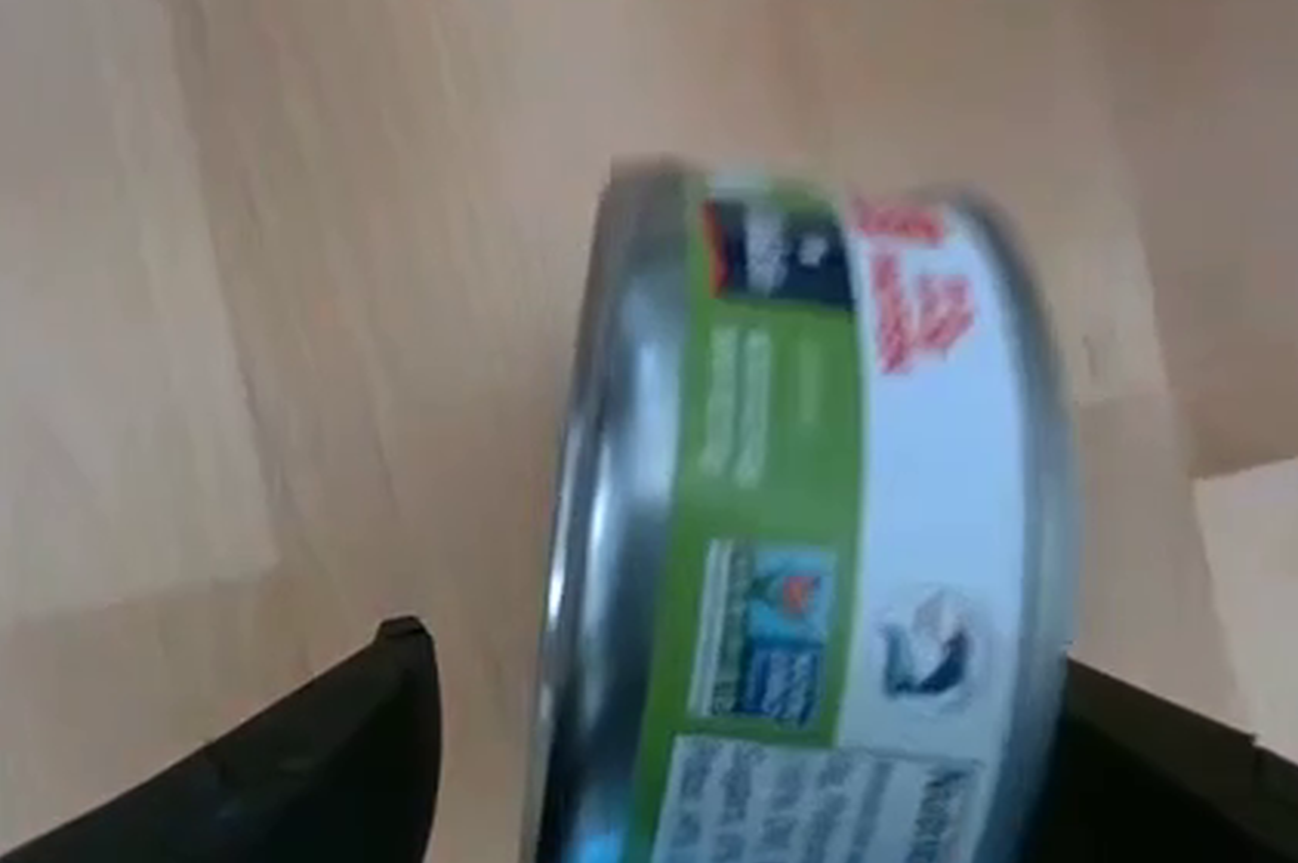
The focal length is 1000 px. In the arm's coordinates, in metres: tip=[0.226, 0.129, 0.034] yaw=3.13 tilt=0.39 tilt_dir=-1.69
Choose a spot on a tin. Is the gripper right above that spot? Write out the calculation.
Tin: at (812, 614)
Where the gripper would land: (701, 681)
Offset right in the image ≈ 0.003 m
Offset up in the image ≈ 0.010 m
Image right, in the arm's axes = (cos(yaw), sin(yaw)) = (cos(3.13), sin(3.13)) = (-1.000, 0.012)
Image up, in the arm's axes = (-sin(yaw), cos(yaw)) = (-0.012, -1.000)
Move = offset right * image right + offset up * image up = 0.003 * (-1.000, 0.012) + 0.010 * (-0.012, -1.000) = (-0.003, -0.010) m
Target = tip + move = (0.226, 0.129) + (-0.003, -0.010) = (0.223, 0.119) m
Length of the move = sqrt((-0.003)^2 + (-0.010)^2) = 0.010 m
Lined up (within 0.02 m)? 0.010 < 0.02, so yes
